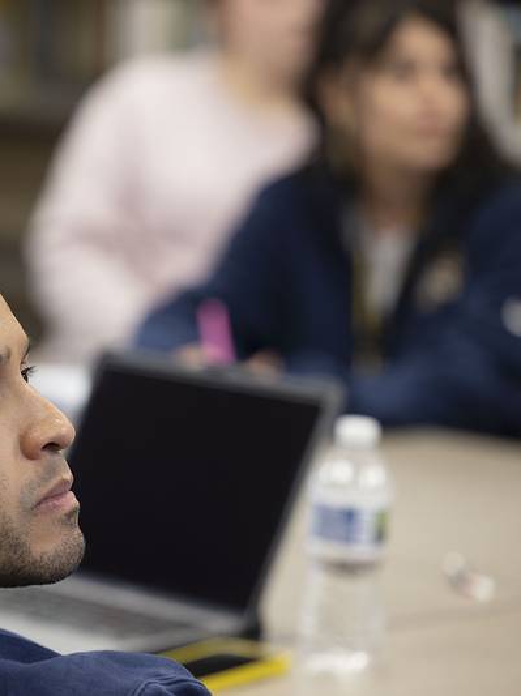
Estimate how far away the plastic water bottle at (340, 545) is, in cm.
322.7
